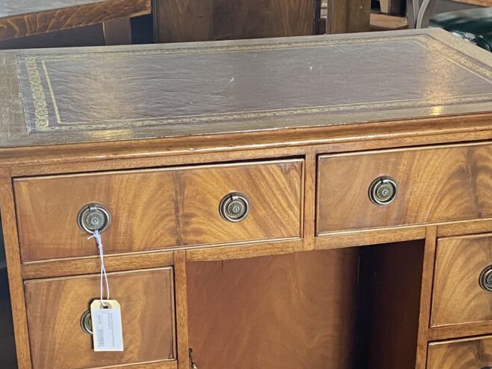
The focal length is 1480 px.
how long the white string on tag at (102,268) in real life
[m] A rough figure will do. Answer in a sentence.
My estimate is 0.1 metres.
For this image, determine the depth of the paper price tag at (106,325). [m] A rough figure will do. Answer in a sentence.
It's roughly 2.0 metres from the lens.
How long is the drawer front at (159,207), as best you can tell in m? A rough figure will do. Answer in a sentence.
My estimate is 0.4 metres.
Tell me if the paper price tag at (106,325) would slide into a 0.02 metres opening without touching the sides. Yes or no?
No.
